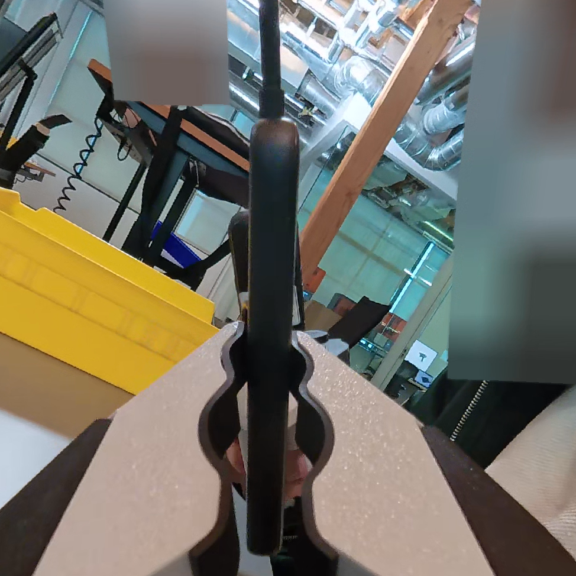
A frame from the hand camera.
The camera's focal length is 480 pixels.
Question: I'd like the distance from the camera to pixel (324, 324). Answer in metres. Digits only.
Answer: 4.658

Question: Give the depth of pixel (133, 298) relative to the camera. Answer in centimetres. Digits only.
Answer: 44.3

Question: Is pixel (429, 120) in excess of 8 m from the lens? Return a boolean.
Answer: False

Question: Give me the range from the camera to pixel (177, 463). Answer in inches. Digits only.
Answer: 3.1

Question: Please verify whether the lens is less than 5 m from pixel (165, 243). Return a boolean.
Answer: True

